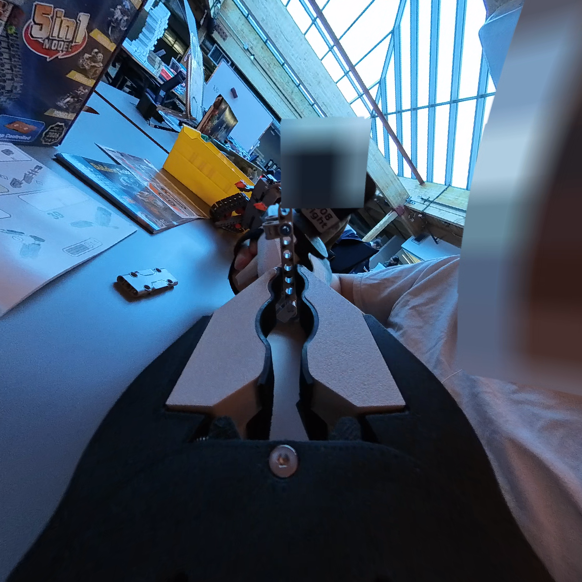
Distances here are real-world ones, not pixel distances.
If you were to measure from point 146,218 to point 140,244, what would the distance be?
0.065m

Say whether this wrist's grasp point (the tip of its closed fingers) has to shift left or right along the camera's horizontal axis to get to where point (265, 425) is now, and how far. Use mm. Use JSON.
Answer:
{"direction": "left", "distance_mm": 21}

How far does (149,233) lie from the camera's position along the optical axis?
301 mm

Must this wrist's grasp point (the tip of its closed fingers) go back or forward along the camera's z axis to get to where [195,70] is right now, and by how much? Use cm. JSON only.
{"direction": "forward", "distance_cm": 97.0}

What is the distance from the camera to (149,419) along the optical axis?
0.062m

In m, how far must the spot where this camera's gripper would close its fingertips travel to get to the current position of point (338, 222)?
0.156

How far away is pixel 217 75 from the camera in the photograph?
10.444 feet

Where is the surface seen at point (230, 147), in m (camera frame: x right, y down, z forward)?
(-0.415, -0.982, 1.666)

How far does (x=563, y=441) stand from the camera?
242mm

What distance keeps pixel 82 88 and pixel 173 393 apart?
1.166ft

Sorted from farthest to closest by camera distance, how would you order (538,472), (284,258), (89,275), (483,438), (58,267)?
(483,438), (538,472), (89,275), (58,267), (284,258)

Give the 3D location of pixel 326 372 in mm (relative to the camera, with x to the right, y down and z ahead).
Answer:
(10, 24, 73)

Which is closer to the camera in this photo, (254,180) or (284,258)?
(284,258)

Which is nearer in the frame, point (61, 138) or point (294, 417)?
point (294, 417)

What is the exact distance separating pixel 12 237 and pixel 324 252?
0.247 meters

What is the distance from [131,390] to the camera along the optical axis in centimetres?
6.8

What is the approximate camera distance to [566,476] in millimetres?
225

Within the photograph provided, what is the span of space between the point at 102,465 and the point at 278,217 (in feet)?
0.366

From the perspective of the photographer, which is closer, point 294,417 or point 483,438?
point 294,417

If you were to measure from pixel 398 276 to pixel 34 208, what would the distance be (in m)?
0.522

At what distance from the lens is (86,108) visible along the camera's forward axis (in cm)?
46.6

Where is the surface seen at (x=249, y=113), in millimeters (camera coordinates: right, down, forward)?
(-576, -2490, 3426)

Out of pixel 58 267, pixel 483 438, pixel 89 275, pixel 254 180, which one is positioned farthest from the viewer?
pixel 254 180

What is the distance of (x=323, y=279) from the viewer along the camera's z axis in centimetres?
22.7

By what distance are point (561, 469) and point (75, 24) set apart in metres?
0.578

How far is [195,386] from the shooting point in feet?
0.227

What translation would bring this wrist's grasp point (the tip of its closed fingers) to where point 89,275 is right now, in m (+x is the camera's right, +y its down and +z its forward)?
(-0.157, 0.002, 0.038)
